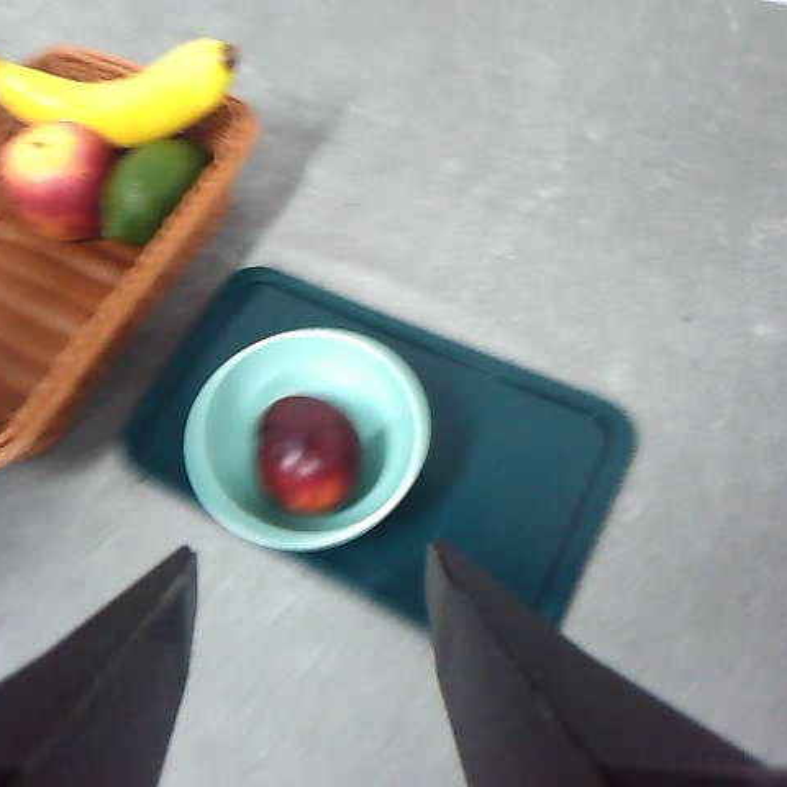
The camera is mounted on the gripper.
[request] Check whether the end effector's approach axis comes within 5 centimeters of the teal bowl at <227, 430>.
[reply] No
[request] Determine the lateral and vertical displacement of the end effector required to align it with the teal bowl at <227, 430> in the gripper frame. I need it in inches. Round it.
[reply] 2 inches to the left and 4 inches down
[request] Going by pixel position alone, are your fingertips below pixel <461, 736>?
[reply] No
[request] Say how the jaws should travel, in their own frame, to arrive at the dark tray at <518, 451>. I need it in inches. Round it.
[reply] 5 inches to the right, 4 inches down and 11 inches forward
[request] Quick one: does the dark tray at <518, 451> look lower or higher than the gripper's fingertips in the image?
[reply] Higher
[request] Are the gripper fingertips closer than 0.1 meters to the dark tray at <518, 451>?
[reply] No
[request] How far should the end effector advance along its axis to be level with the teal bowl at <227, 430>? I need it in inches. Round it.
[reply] 11 inches
